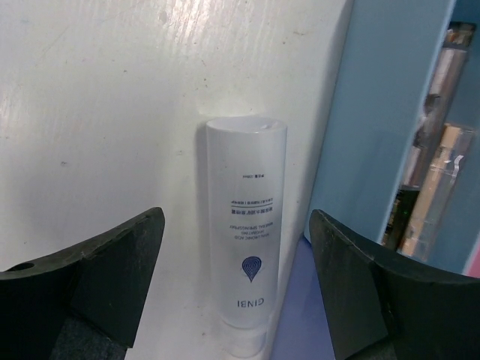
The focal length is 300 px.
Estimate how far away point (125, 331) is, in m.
0.11
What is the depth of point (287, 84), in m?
0.18
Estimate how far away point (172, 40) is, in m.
0.15
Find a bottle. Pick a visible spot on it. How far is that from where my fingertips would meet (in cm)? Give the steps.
Where the fingertips would meet: pixel (234, 215), depth: about 14.9 cm
Bottle: pixel (245, 145), depth: about 14.2 cm
Ahead = object depth - fingertip depth = 14.2 - 14.9 = -0.7 cm
Right of the fingertips: about 0.5 cm
Down from the fingertips: about -3.4 cm
Straight-line distance = sqrt(ahead^2 + right^2 + down^2) = sqrt((-0.7)^2 + 0.5^2 + (-3.4)^2) = 3.5 cm
